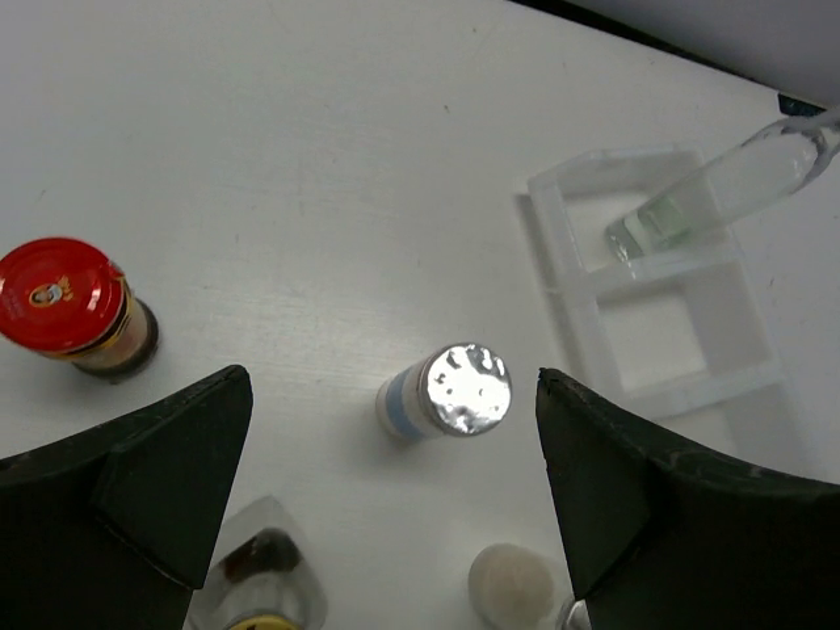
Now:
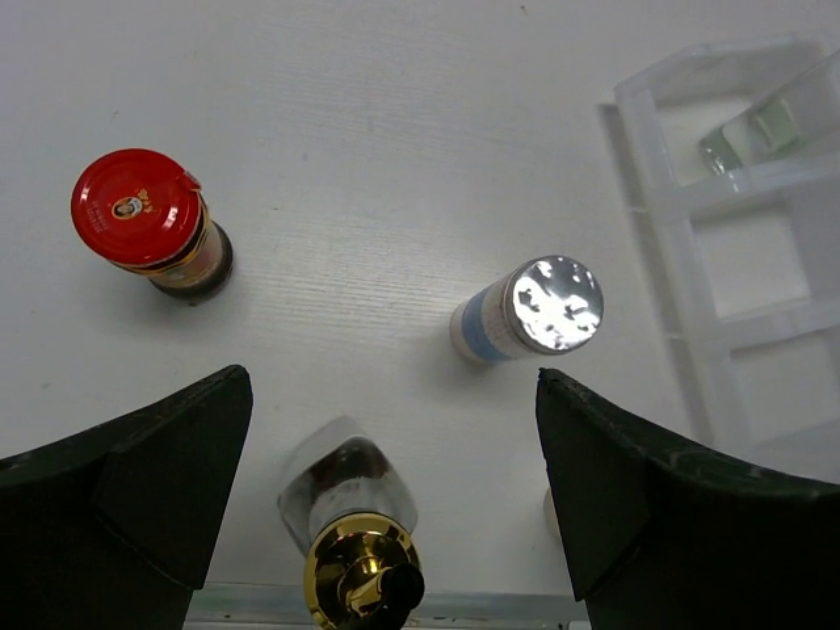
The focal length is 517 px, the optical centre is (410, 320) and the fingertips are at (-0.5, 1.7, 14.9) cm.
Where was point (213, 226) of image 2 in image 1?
[138, 307]
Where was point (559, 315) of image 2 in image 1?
[471, 399]
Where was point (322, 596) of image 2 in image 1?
out of view
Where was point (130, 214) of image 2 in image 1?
[49, 301]
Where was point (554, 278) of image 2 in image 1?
[466, 365]
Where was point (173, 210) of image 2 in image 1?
[95, 297]
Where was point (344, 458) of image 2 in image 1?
[255, 551]
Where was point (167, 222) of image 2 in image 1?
[88, 309]
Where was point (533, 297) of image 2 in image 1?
[446, 382]
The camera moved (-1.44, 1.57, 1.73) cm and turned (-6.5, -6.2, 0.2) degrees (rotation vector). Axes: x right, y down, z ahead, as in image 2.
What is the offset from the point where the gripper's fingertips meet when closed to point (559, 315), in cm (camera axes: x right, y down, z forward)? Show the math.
In image 1: (471, 399)
Lens distortion: small
Corrected for the turn = (471, 399) rotated by (6.5, 6.2, -0.2) degrees = (528, 340)
Disparity in x = 528 − 559 = -31 px
Pixels from centre = 528 − 410 = 118 px
Depth = (focal length × move right − pixels from centre × move ahead) ÷ disparity = (517 × (-1.44) − 118 × 1.73) ÷ (-31) = (-744.48 − 204.14) ÷ (-31) = -948.62 ÷ (-31) = 30.6 cm
Right of the camera = (x − centre x) × depth ÷ focal length = (559 − 410) × 30.6 ÷ 517 = 8.8 cm
Down from the camera = (y − centre y) × depth ÷ focal length = (315 − 320) × 30.6 ÷ 517 = -0.3 cm
Offset = (right, down, depth) − fingertips = (8.8, -0.3, 30.6) − (-0.5, 1.7, 14.9) = (9.3, -2.0, 15.7) cm
Would closing now pinch that exact spot? no
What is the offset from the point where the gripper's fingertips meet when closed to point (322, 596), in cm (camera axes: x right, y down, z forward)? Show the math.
In image 1: out of view, so can't triangulate
Depth by eye ≈ 13.9 cm
Right of the camera = (x − centre x) × depth ÷ focal length = (322 − 410) × 13.9 ÷ 517 = -2.4 cm
Down from the camera = (y − centre y) × depth ÷ focal length = (596 − 320) × 13.9 ÷ 517 = 7.4 cm
Offset = (right, down, depth) − fingertips = (-2.4, 7.4, 13.9) − (-0.5, 1.7, 14.9) = (-1.9, 5.7, -1.0) cm
Would closing now pinch that exact spot? no
